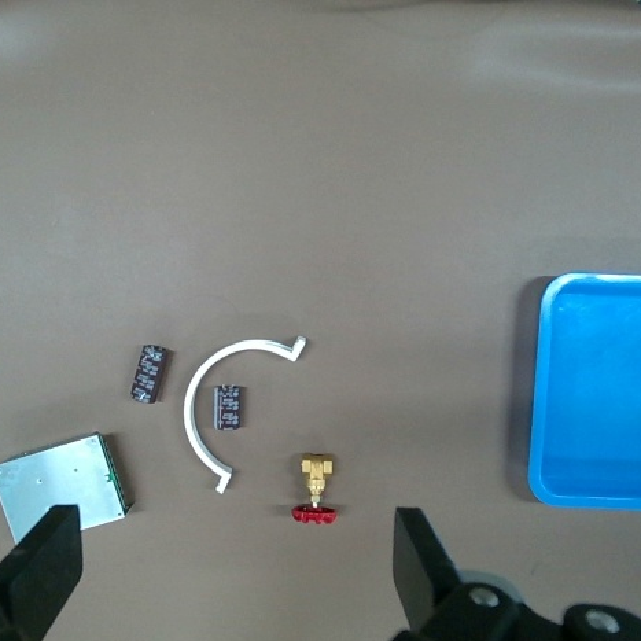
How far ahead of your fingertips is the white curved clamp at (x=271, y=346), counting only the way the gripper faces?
approx. 43 centimetres
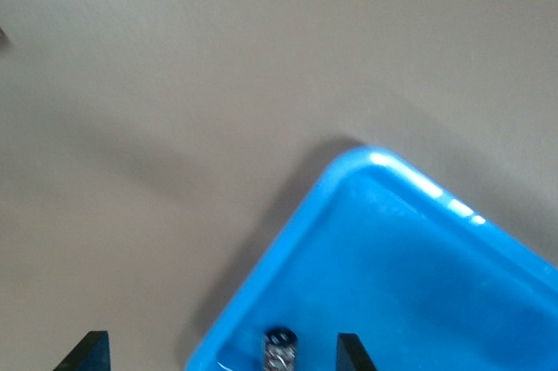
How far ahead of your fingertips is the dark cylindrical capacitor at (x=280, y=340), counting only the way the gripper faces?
approx. 16 centimetres
